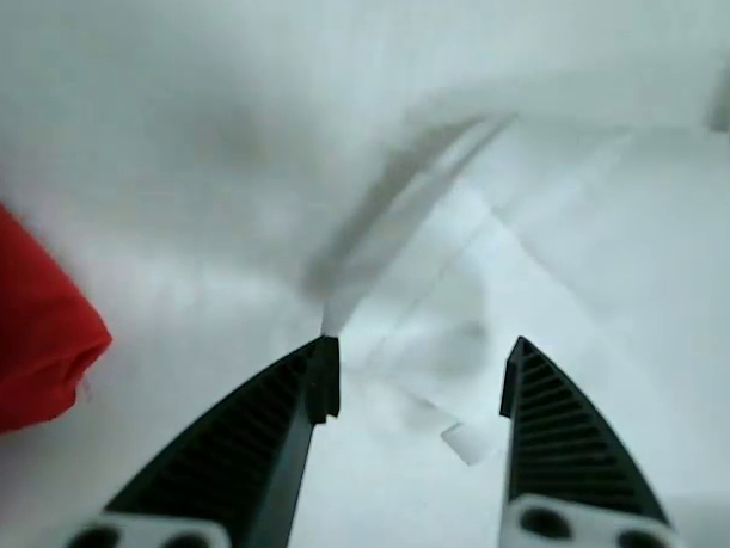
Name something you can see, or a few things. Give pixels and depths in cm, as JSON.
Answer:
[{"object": "red shirt", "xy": [25, 314], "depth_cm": 11.8}]

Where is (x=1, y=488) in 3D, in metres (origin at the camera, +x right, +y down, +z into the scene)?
(-0.115, 0.068, 0.170)

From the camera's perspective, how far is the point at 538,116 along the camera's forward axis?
0.386ft

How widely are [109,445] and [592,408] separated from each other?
13.6cm

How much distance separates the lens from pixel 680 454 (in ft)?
0.570

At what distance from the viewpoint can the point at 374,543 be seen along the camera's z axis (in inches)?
7.51

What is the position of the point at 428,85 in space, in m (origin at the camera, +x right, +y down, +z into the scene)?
(0.013, -0.040, 0.114)

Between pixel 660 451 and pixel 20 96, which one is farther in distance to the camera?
pixel 660 451

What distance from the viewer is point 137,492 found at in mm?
84

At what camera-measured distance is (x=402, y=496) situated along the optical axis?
0.179m

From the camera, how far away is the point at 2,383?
0.117 metres

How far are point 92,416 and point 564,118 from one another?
0.148 m

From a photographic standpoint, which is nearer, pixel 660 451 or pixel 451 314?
pixel 451 314

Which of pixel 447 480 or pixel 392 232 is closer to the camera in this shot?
pixel 392 232

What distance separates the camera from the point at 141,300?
13.7 cm

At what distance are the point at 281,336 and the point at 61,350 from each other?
2.00 inches

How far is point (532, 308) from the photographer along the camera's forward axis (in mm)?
142

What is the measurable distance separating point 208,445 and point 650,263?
4.46 inches
